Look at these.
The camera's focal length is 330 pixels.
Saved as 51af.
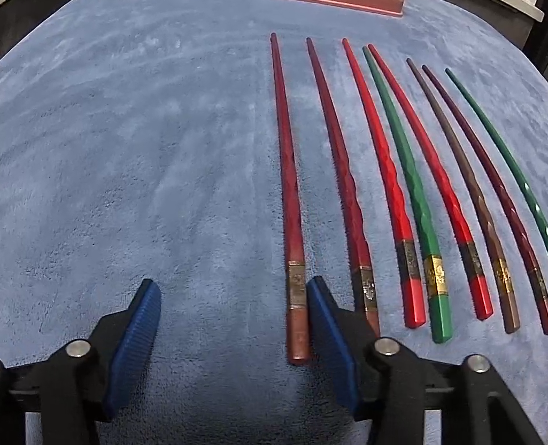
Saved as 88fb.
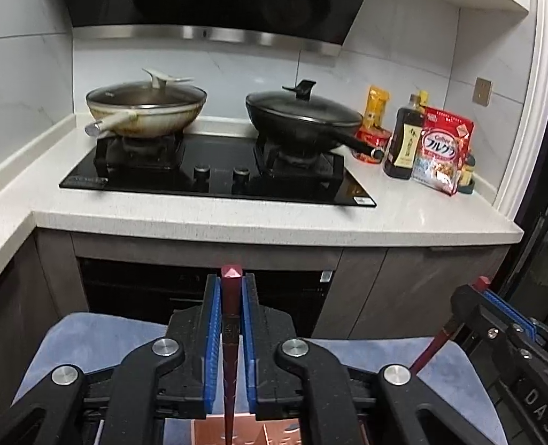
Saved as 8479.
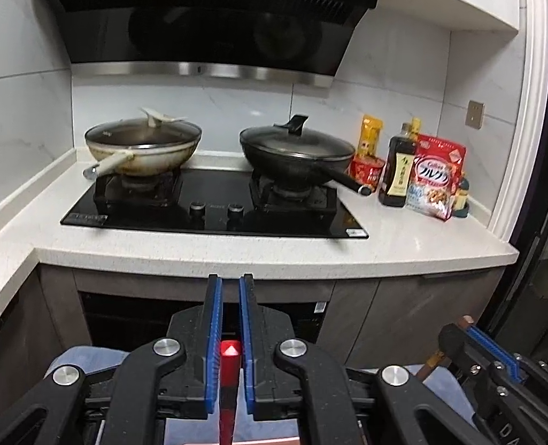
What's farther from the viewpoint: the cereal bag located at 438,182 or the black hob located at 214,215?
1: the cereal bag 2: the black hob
1: the cereal bag
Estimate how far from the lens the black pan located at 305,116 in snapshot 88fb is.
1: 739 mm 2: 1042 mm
1: 739 mm
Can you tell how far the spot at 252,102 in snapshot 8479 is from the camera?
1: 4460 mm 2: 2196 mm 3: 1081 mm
3: 1081 mm
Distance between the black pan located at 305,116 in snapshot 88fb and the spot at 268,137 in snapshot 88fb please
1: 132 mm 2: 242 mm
1: 132 mm
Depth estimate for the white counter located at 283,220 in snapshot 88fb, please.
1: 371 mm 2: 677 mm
2: 677 mm
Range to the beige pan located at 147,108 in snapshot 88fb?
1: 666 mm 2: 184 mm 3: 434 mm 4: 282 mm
1: 666 mm
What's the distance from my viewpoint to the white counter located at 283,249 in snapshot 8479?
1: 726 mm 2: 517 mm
1: 726 mm
